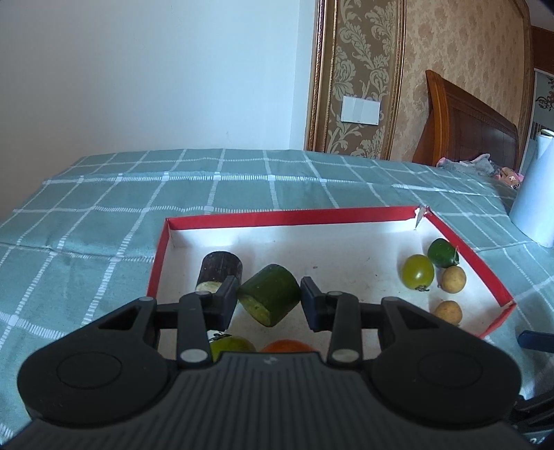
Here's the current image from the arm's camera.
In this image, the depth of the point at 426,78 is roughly 89.5 cm.
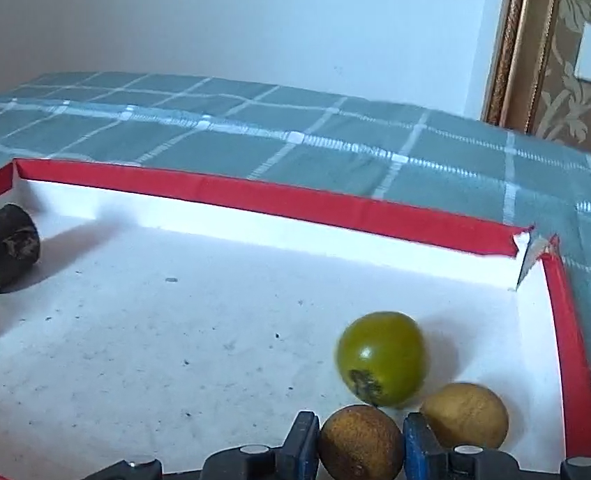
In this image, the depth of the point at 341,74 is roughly 81.5 cm.
